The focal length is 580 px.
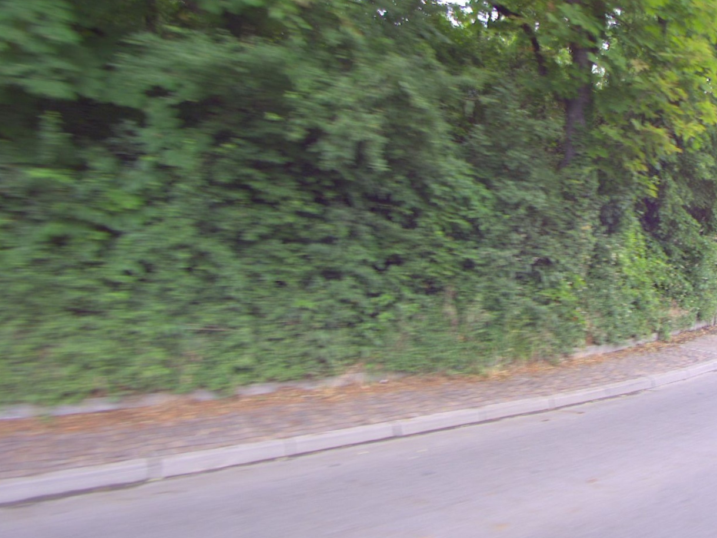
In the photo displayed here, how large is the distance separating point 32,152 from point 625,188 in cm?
750

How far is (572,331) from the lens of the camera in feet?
26.5

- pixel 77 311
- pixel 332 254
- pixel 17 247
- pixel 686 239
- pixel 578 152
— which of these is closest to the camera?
pixel 17 247

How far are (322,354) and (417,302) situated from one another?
149 centimetres

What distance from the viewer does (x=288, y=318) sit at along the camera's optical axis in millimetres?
6404

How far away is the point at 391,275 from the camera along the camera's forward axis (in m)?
6.91

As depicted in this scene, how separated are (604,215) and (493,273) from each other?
2875 mm

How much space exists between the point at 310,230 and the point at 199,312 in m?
1.39

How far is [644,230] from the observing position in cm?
1098

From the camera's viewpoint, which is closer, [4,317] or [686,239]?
[4,317]

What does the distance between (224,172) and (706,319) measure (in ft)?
37.2

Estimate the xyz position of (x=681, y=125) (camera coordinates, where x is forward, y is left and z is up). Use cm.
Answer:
(762, -454, 194)

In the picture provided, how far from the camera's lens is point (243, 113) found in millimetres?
6062

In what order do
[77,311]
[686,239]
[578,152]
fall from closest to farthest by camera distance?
[77,311] < [578,152] < [686,239]

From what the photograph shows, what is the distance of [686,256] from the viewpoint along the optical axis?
38.4 feet

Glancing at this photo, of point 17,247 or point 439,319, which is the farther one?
point 439,319

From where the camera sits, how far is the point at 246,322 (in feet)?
20.2

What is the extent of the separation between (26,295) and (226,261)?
5.32 ft

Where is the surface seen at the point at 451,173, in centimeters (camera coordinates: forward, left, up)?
(669, -109, 107)

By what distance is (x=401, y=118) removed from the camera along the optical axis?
18.9 ft

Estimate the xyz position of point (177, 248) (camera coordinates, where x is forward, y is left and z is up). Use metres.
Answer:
(5.66, 1.65, 0.18)

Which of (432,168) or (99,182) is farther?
(432,168)

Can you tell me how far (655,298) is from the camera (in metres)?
10.2
